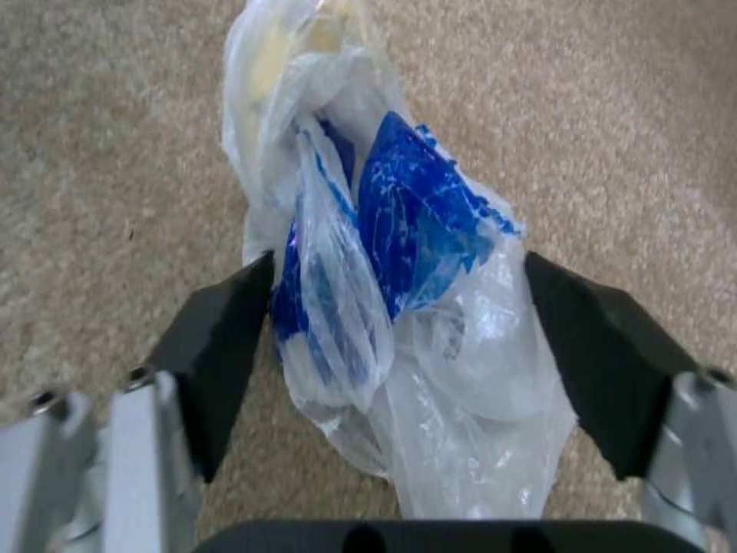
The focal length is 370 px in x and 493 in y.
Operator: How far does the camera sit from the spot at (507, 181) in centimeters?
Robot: 18.1 cm, roughly.
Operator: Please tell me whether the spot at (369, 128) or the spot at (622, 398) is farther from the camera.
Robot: That's the spot at (369, 128).
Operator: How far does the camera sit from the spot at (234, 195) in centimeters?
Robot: That's 14.8 cm.
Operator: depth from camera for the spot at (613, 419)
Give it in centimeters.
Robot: Roughly 9.1 cm from the viewpoint.
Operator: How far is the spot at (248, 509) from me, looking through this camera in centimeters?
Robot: About 12.1 cm from the camera.
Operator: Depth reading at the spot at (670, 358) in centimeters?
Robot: Somewhere near 8.2 cm.
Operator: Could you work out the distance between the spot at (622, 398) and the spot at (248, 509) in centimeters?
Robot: Close to 11.2 cm.
